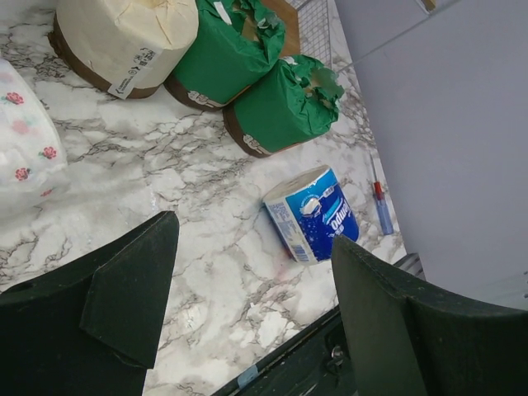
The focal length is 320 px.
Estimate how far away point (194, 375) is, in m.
0.369
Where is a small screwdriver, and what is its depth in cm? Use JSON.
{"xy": [382, 206], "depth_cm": 72.3}
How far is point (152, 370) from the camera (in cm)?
33.9
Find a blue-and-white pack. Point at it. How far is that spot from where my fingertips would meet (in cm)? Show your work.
Where the fingertips would meet: at (252, 242), depth ≈ 14.9 cm
Blue-and-white pack: at (308, 208), depth ≈ 42.6 cm
Forward = object depth - fingertip depth = 42.6 - 14.9 = 27.7 cm
Right of the fingertips ≈ 6.3 cm
Down from the fingertips ≈ -1.0 cm
Distance = sqrt(forward^2 + right^2 + down^2) = sqrt(27.7^2 + 6.3^2 + (-1.0)^2) = 28.4 cm
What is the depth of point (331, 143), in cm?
65.6
